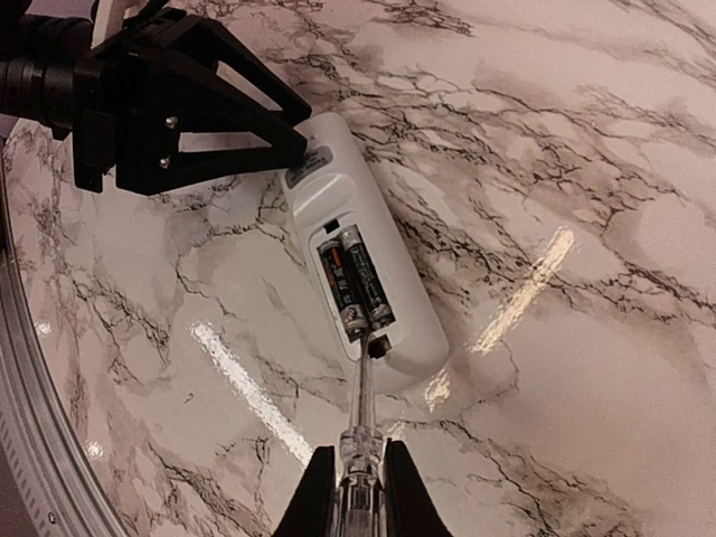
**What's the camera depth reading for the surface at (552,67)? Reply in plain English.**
It's 18.1 cm away.

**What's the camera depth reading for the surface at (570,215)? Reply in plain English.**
It's 15.8 cm away.

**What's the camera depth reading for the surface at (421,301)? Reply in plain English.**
It's 15.0 cm away.

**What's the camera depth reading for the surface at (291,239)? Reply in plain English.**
It's 19.8 cm away.

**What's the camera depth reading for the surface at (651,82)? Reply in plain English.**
It's 15.9 cm away.

